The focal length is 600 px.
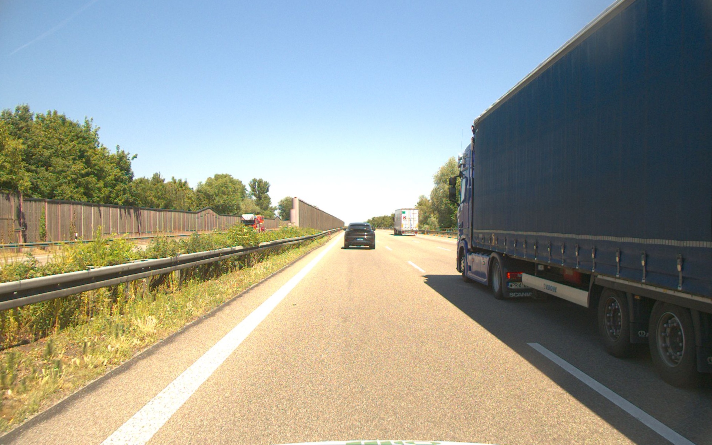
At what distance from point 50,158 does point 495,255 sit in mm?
47318

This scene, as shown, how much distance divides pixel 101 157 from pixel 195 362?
186ft

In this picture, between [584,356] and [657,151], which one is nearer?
[657,151]

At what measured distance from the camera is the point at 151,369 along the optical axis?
20.8ft

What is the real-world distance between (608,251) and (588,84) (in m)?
2.23

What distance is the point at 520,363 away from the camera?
673 cm

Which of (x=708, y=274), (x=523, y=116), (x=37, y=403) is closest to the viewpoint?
(x=37, y=403)

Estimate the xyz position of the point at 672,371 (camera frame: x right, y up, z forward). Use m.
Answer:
(3.10, -1.44, 5.97)

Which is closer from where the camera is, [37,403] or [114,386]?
[37,403]

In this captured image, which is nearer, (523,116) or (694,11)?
(694,11)

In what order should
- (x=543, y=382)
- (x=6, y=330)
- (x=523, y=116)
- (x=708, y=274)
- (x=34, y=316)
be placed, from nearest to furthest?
(x=708, y=274) → (x=543, y=382) → (x=6, y=330) → (x=34, y=316) → (x=523, y=116)

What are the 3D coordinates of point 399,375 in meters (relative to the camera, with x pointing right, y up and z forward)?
(0.38, -1.52, 6.13)

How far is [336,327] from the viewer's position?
9.00 meters

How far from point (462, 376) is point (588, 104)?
4.05 m

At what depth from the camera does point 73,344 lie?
289 inches

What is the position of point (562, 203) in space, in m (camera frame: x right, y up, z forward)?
(3.00, 0.22, 8.96)

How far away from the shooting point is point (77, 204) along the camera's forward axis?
2002 inches

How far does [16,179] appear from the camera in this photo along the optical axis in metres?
42.8

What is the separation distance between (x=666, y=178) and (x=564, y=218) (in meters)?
2.92

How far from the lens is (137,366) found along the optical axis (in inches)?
256

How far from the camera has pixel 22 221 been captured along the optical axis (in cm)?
4391

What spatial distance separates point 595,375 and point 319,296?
24.1 feet

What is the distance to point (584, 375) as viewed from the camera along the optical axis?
621 cm
